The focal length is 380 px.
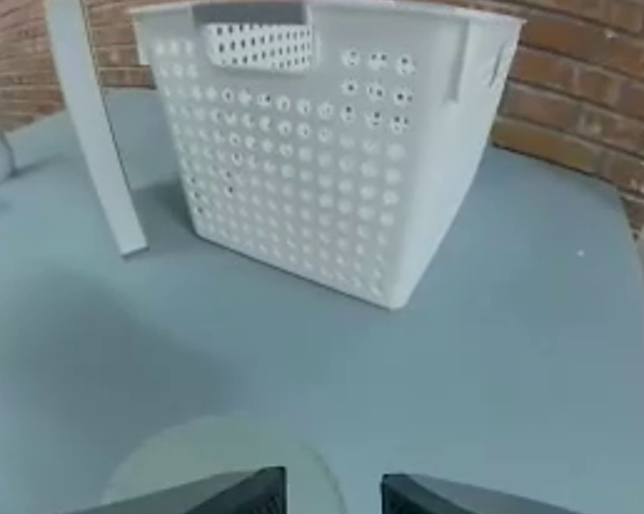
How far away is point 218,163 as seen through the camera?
28.8 cm

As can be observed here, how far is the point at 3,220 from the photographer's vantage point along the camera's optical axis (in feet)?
1.350

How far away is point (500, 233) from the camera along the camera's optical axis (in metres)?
0.391

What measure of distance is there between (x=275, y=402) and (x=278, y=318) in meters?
0.074

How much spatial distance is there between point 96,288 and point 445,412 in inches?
11.95

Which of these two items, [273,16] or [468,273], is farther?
[468,273]

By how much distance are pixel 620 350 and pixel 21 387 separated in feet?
1.540

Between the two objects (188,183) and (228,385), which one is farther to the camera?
(188,183)

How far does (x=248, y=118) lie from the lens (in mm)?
244

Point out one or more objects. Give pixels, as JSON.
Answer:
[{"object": "cup", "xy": [228, 450]}]

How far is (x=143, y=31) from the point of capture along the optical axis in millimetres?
239

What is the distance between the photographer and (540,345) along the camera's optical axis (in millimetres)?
265

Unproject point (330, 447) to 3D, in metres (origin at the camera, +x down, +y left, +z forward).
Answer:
(0.111, -0.005, 0.203)

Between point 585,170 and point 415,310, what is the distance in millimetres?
487

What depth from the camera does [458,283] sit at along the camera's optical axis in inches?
12.68

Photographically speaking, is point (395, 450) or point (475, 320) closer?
point (395, 450)

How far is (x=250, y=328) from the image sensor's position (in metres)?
0.278

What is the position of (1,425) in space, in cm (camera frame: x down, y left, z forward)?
(10.9, 22.1, 19.9)
